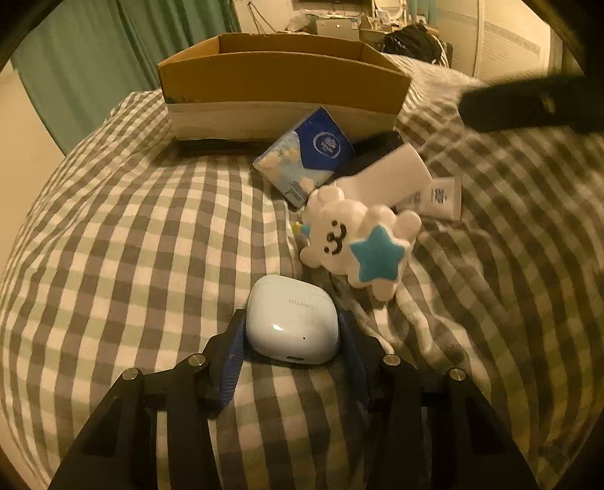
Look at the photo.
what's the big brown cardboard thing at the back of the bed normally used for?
holding or shipping things
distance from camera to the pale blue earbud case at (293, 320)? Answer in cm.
10 centimetres
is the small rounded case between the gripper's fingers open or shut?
shut
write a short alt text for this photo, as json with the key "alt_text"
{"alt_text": "a black gripper around a small rounded case on a checkered bedspread, with a cute bear-shaped item, small packages and a cardboard box behind it"}
